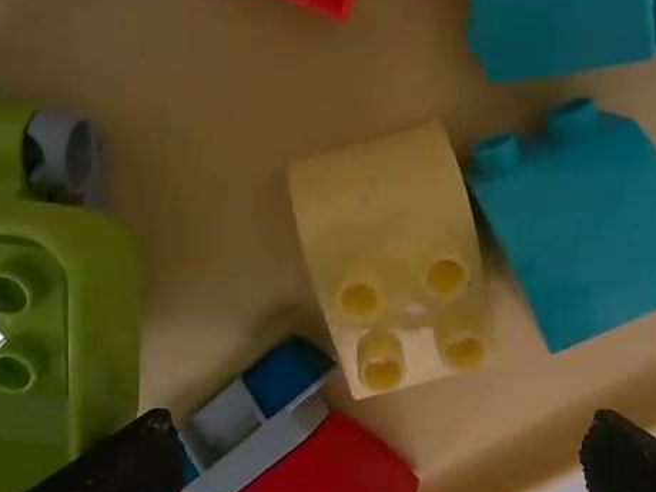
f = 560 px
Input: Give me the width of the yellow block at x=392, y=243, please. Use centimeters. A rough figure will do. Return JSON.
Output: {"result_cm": 3}
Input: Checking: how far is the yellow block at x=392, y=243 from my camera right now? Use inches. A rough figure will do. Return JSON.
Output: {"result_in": 4}
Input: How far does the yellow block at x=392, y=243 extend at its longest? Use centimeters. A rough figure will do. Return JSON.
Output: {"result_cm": 5}
